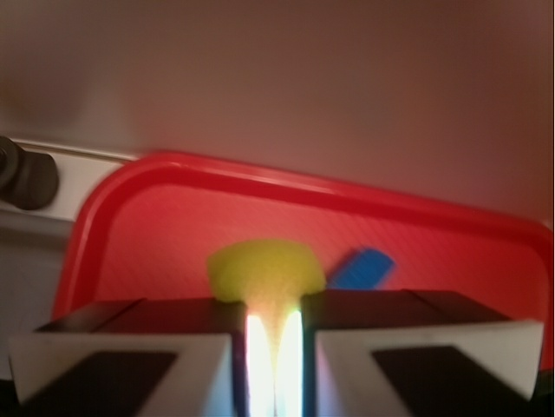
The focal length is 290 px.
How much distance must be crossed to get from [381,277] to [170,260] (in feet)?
0.475

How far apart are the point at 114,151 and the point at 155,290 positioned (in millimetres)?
111

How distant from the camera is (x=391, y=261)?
19.9 centimetres

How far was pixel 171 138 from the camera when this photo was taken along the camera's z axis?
7.85 inches

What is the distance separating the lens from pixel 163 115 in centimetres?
18.1

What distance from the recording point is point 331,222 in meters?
0.216

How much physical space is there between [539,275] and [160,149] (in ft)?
1.139

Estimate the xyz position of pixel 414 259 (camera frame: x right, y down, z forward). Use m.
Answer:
(0.118, 0.037, 0.220)

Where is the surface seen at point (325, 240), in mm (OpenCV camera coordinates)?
(46, 20, 213)

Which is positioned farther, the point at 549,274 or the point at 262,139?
the point at 549,274

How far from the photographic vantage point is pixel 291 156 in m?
0.203

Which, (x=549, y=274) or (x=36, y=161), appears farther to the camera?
(x=549, y=274)

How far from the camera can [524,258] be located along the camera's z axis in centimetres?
23.6

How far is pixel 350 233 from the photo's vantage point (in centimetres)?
21.7

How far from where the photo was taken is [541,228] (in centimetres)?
23.5

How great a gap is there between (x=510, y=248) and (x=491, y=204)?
0.163 ft

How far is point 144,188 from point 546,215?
1.109 feet

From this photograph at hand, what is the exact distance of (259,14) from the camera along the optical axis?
0.385 ft

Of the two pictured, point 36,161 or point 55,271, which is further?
point 55,271

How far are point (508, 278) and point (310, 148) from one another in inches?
8.25

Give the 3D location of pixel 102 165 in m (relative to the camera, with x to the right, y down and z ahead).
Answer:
(-0.124, -0.036, 0.216)
